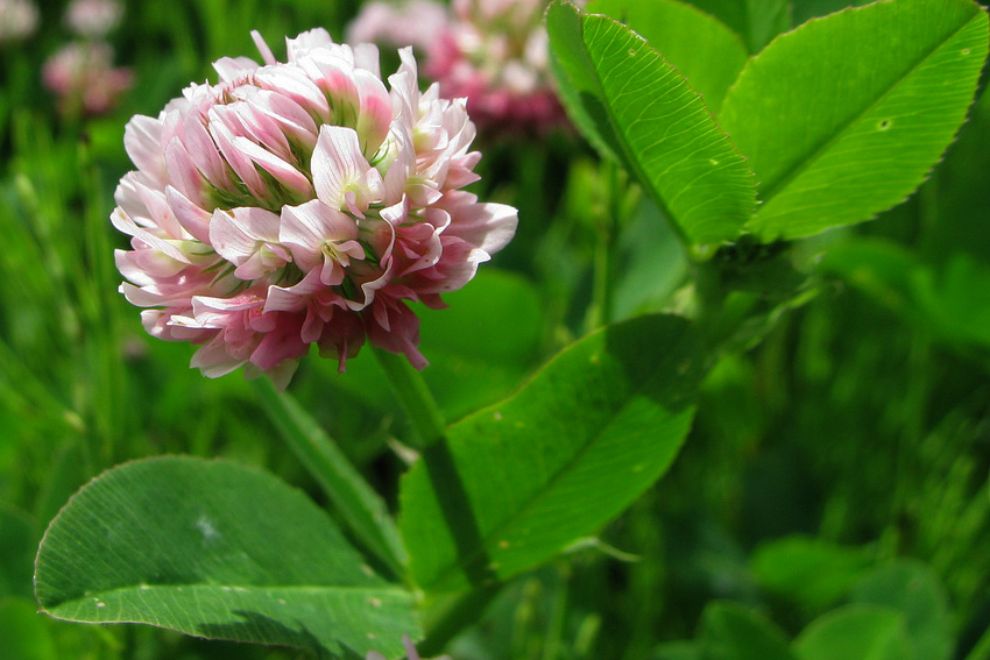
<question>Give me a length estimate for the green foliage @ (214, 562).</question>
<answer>0.02 m</answer>
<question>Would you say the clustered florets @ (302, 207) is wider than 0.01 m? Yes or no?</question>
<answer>Yes</answer>
